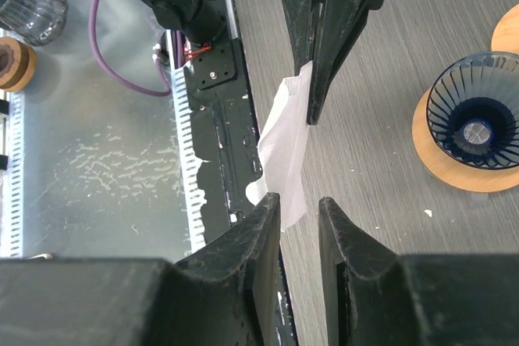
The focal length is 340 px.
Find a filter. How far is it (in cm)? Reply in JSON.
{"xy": [494, 111], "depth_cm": 31.2}
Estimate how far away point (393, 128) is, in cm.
43.0
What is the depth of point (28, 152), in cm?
62.1
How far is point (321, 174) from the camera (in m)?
0.447
